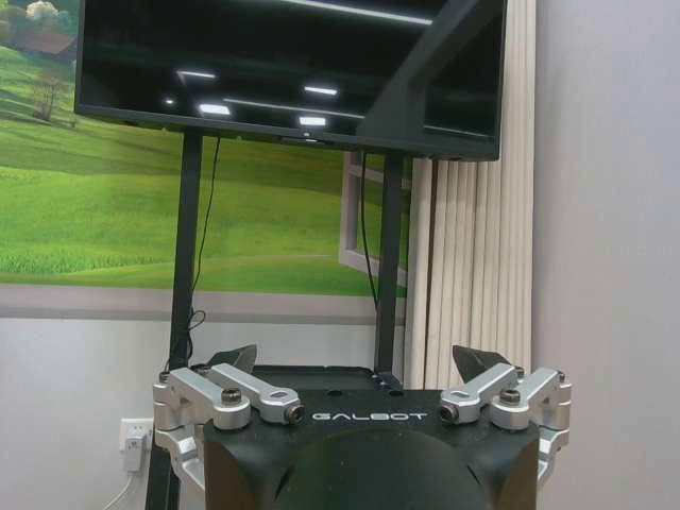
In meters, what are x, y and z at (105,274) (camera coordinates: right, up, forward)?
(-0.599, -0.042, 1.081)

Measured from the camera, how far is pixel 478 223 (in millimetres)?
1172

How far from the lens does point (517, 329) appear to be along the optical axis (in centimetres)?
118.8

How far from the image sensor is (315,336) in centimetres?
121.0

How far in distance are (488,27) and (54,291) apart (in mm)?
1286

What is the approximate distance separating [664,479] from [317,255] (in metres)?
0.94

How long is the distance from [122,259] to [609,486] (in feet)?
4.36

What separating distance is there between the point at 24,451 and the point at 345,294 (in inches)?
36.07

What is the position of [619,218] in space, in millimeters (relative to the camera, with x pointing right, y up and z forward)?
(684, 97, 988)

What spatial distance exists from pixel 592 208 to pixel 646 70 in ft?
1.08

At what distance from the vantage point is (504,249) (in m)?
1.18

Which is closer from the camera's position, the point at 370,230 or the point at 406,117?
the point at 406,117

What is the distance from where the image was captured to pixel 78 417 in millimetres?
1067

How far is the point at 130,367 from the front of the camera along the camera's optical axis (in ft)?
3.59

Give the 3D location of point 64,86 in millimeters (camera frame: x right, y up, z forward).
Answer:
(-696, 444, 1060)

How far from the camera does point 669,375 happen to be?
2.818 ft

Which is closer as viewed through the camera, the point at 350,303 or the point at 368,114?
the point at 368,114

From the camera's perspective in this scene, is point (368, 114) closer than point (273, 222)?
Yes

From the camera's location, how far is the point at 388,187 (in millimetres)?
1112

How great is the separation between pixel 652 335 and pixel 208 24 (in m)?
1.18

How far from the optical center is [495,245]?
46.44 inches
